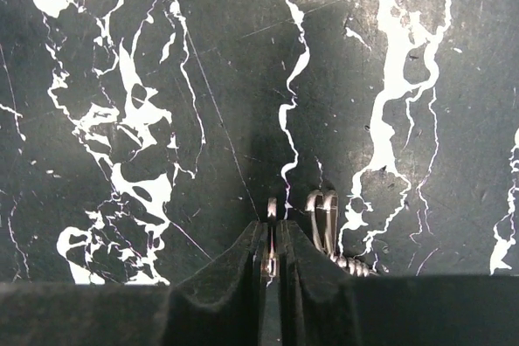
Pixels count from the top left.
How far do I shift left or right to line up with the spot at pixel (272, 207) in centimeters? Count right as positive. -> 0.5
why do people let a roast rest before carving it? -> resting helps the meat hold on to its juices when it's cut.
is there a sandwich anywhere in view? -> no, there isn't
how much to nudge the hand left or right for the small coil at pixel (321, 217)
Give it in centimeters. Count right as positive. -> 2.6
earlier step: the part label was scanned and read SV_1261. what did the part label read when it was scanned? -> SV_1261
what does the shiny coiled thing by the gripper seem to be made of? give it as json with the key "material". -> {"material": "metal"}
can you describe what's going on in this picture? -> a dark gripper reaches in from the bottom edge over a black surface with jagged white veins, like marble. near its fingertips there's a shiny metal coil with a looped end, and a bit of metal also shows at the tips of the fingers.
